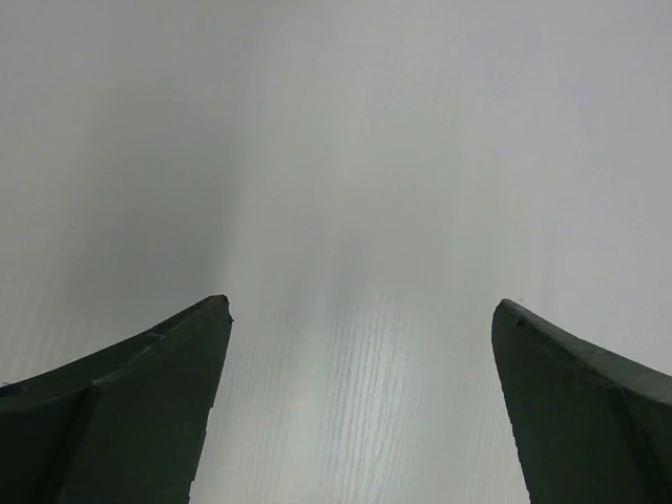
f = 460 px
1. What's the distance to the spot at (x=287, y=327) from the camera position (mm)? Tell me briefly.
280 mm from the camera.
2. What's the distance to the spot at (x=270, y=39) from the camera position (mm)? Tell me briefly.
296 mm from the camera.
3. What's the distance to the spot at (x=399, y=260) from the camera position (mm)? Tell me briefly.
309 mm from the camera.
4. What's the distance to the spot at (x=239, y=462) from the camera position (mm)? Tell me briefly.
264 mm from the camera.
